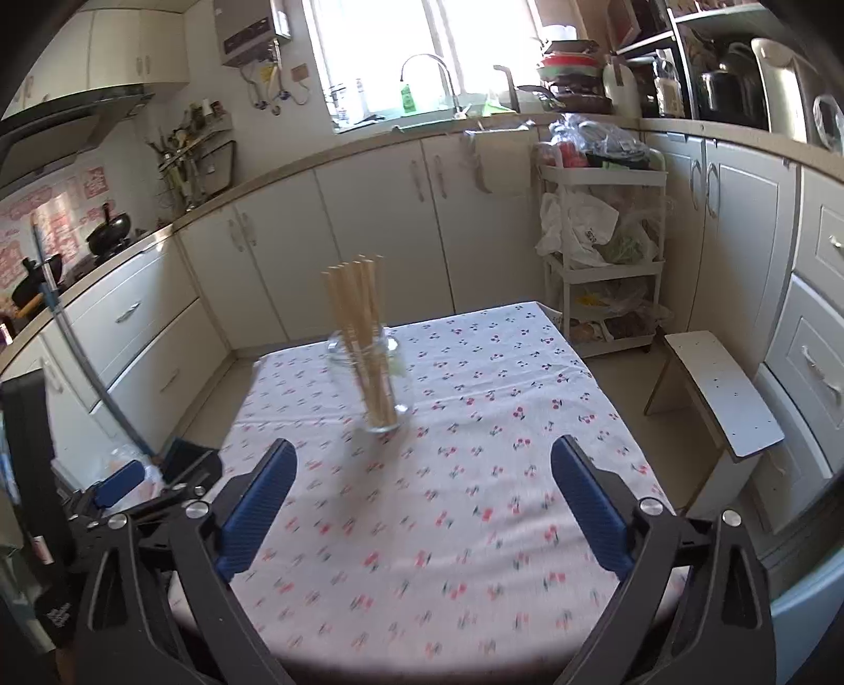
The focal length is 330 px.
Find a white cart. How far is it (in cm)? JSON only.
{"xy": [558, 270], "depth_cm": 87.6}
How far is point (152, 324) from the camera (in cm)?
94.8
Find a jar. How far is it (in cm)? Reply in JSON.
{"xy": [379, 383], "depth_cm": 35.0}
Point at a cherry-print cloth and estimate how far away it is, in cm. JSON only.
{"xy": [432, 548], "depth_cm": 24.8}
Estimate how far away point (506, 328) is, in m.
0.493
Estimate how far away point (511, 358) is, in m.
0.437
